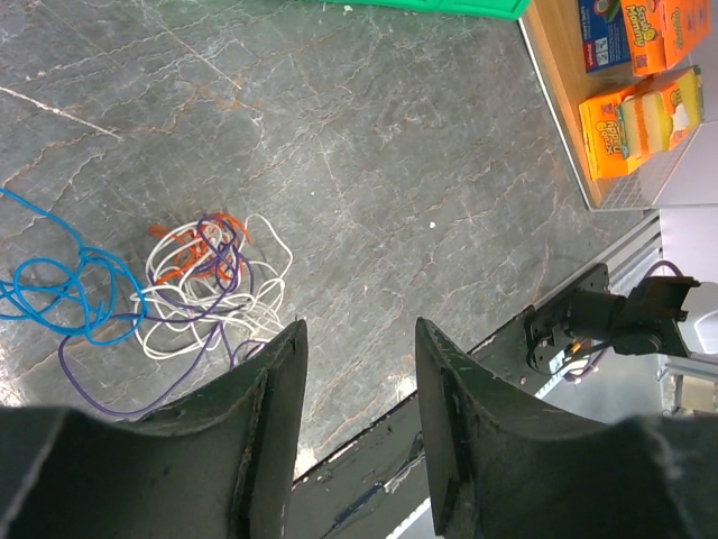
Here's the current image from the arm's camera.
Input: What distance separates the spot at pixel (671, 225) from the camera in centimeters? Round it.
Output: 75
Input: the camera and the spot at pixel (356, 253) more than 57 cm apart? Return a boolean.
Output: False
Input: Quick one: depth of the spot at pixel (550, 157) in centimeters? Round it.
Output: 55
